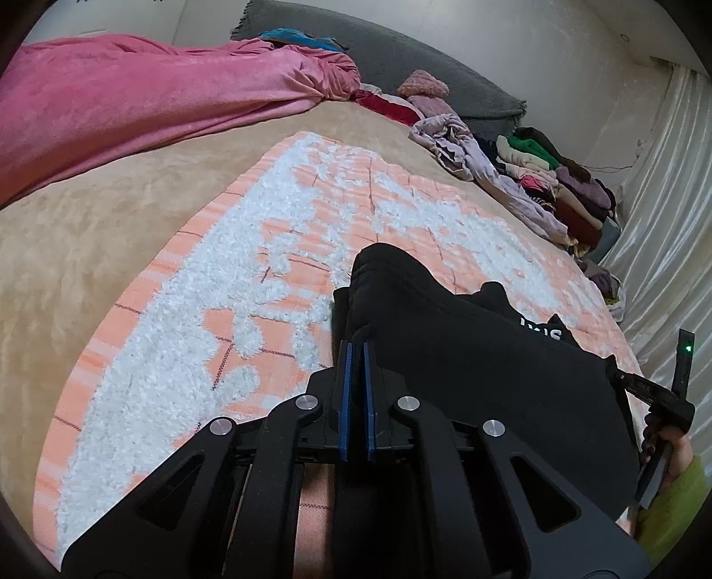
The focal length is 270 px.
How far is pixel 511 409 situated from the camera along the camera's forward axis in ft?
0.447

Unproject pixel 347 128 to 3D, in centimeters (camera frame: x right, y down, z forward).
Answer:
(-2.2, -41.4, 65.1)

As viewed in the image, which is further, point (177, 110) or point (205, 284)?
point (177, 110)

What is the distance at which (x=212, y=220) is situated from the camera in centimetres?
19.2

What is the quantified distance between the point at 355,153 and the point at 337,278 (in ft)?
1.120

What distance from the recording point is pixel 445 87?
1.275m

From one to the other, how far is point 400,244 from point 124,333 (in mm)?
249

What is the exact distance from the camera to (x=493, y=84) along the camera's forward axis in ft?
4.812

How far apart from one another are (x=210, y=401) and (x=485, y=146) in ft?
6.436

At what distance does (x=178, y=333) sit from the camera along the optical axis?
122 millimetres

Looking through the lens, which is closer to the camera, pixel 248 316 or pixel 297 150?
pixel 248 316

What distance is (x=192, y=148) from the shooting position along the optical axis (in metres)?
0.291

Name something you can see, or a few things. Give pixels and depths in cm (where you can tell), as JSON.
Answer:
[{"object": "black garment", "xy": [481, 356], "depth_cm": 15.0}, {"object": "pink blanket", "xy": [134, 103]}]

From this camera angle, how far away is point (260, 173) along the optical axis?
0.279 meters

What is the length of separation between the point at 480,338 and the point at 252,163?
31.2cm

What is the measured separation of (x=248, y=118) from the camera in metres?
0.422

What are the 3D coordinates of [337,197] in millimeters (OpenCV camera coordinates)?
(-21, -100, 309)
